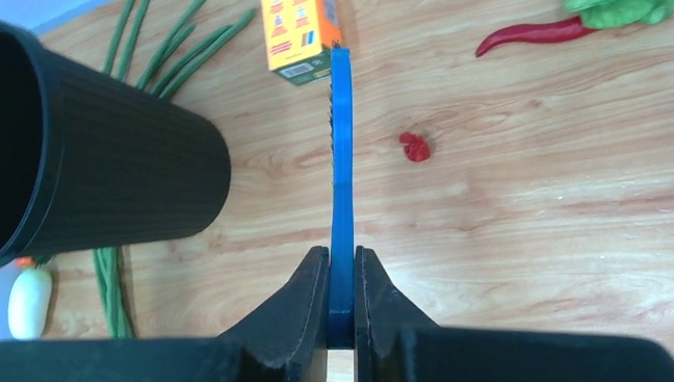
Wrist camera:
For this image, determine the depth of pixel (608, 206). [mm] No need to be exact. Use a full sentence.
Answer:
Pixel (608, 206) sits 426 mm from the camera.
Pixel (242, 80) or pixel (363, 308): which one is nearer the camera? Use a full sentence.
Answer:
Checking pixel (242, 80) against pixel (363, 308), the one with less depth is pixel (363, 308).
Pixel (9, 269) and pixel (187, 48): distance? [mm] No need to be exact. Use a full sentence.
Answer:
The straight-line distance between pixel (9, 269) and pixel (187, 48) is 531 mm.
